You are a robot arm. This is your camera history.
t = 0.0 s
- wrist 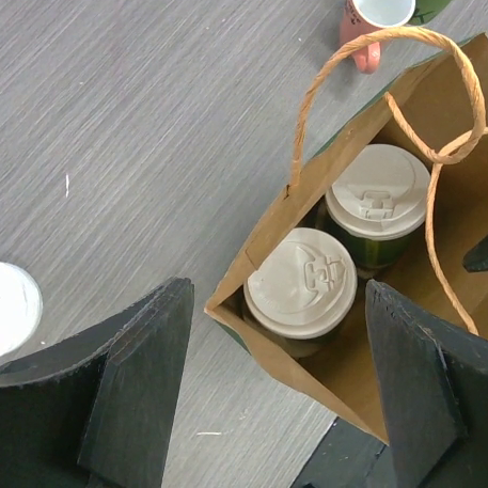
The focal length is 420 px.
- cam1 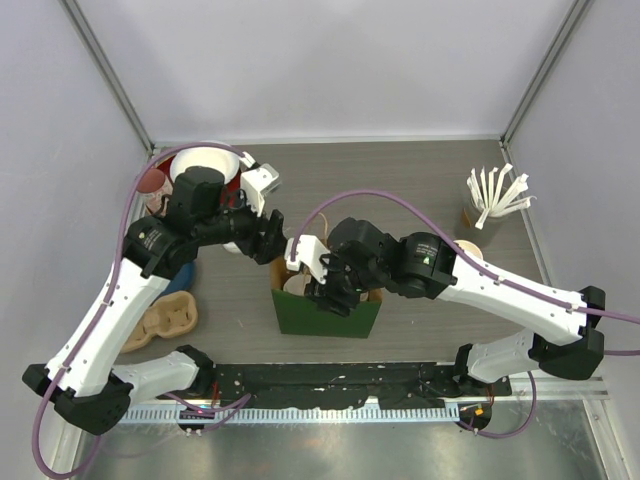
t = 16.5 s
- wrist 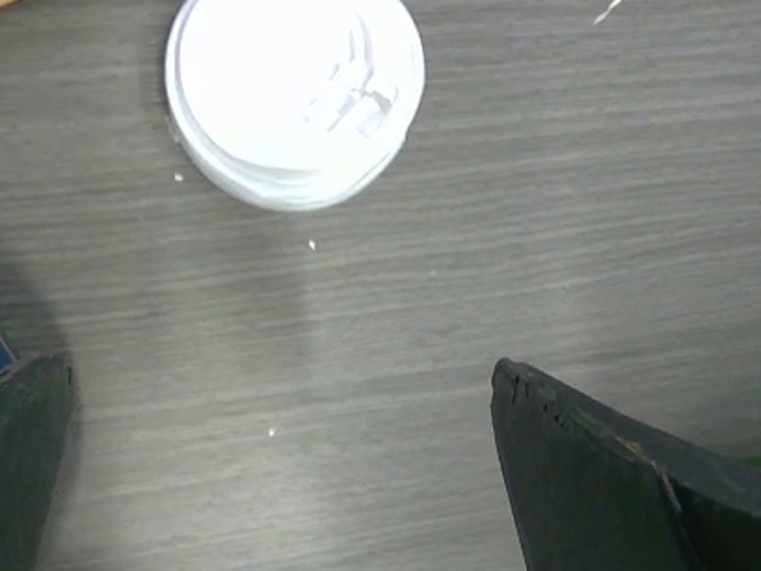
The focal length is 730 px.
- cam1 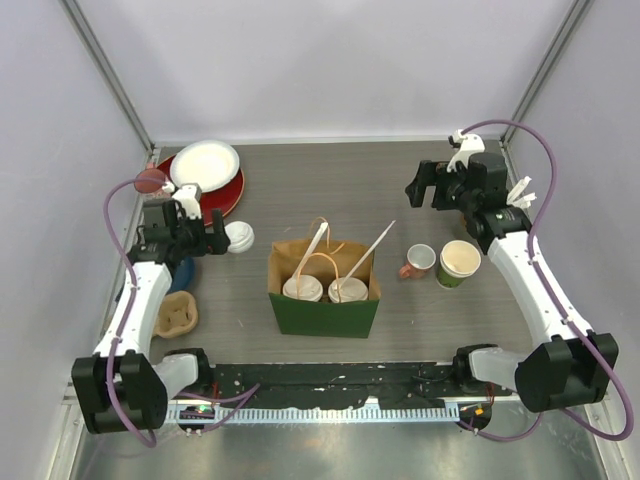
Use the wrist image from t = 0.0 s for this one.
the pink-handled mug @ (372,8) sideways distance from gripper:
10 cm to the right
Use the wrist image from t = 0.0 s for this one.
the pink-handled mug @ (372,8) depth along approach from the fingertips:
38 cm
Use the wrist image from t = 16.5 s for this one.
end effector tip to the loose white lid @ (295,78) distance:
13 cm
